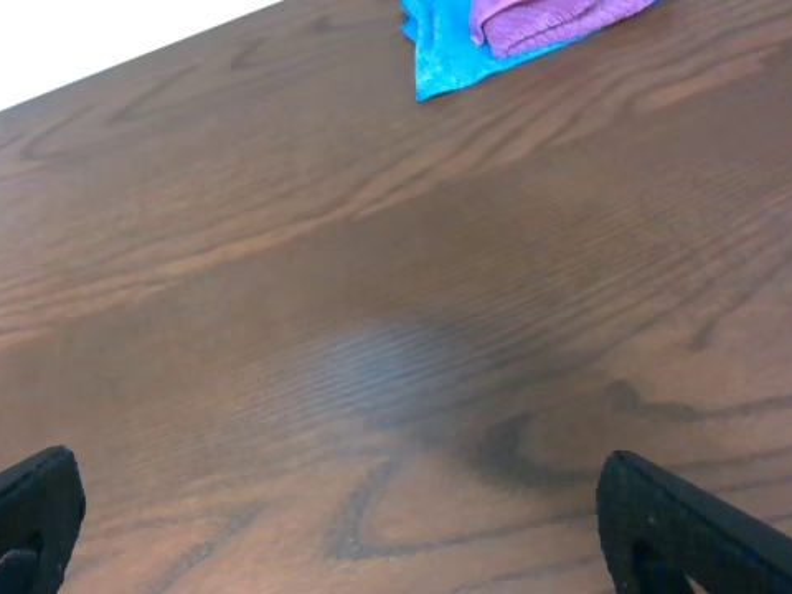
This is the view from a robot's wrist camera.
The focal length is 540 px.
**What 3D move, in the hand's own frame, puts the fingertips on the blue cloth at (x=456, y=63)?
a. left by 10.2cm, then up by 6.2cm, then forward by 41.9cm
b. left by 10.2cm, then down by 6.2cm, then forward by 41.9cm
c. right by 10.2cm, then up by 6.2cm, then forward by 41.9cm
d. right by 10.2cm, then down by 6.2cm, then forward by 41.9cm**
c.

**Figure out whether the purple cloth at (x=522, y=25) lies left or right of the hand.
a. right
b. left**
a.

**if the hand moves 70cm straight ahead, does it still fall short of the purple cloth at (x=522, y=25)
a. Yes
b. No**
b.

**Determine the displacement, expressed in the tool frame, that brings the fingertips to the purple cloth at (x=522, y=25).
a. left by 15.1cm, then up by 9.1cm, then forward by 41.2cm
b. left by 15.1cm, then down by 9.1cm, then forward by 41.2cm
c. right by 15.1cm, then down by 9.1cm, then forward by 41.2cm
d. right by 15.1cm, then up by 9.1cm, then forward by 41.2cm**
d.

